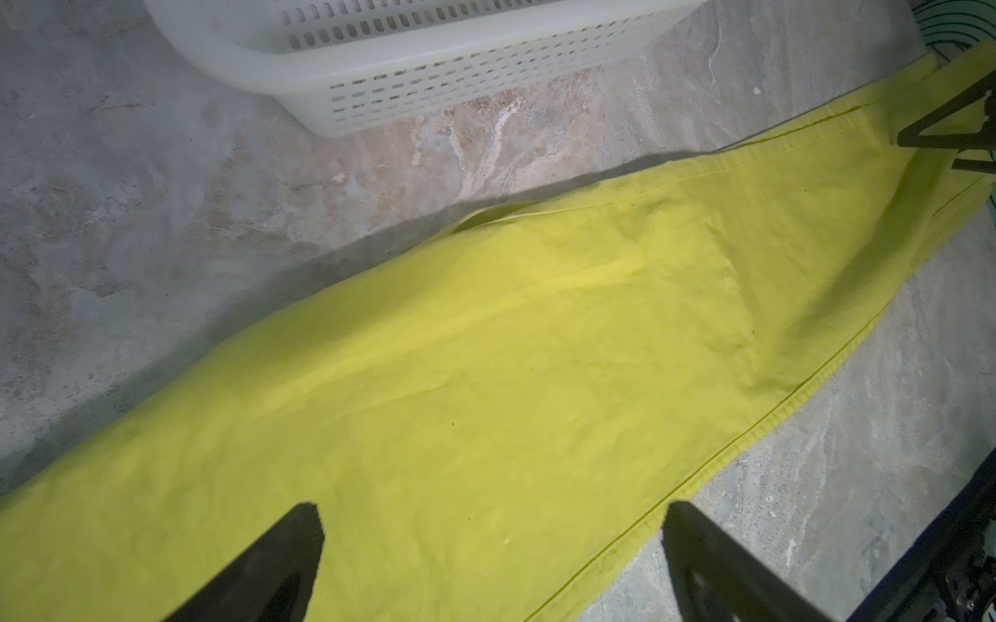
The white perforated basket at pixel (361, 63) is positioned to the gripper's left.
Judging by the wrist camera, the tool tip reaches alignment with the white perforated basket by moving up.
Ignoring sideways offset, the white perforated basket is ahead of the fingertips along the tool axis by 0.109 m.
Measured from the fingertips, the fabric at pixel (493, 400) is 0.147 m away.
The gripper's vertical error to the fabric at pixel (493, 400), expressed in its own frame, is 0.070 m down.
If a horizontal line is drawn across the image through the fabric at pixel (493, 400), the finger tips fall below it.
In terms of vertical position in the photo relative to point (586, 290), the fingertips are further down.
